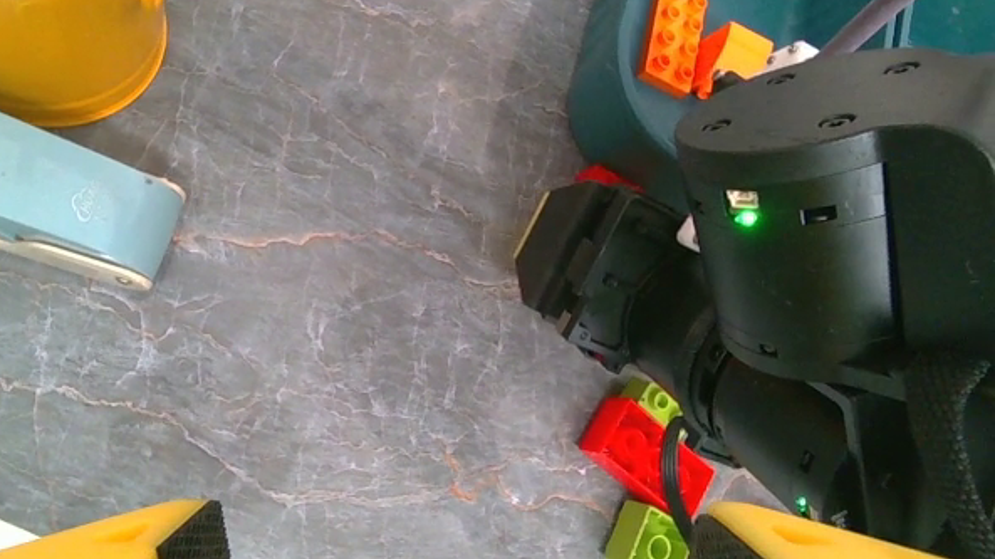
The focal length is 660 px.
Query: Suppose the picture were reflected as in a mirror. Where would the gripper sit relative to the yellow cup, left or right? Return JSON.
Result: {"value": "left"}
Query: To centre the orange brick at (677, 22) in the next shot, should the wrist yaw left or right? Return JSON.
Result: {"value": "right"}
Query: If you slide a card upward over the picture from the bottom, which of the green square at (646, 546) or the orange brick at (677, 22) disappears sooner? Return JSON.
Result: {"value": "the green square"}
Query: If a hand at the photo's centre retreats from the orange brick at (677, 22), does it go right or left? Return JSON.
Result: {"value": "left"}
Query: Would shifting the gripper slightly leftward, as seen by the camera, bring it nearer to the yellow cup? Return JSON.
Result: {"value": "yes"}
Query: If the robot collected items in top-down order as shown in the photo, which of the green square or the orange brick at (677, 22) would be collected earlier? Return JSON.
Result: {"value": "the orange brick"}
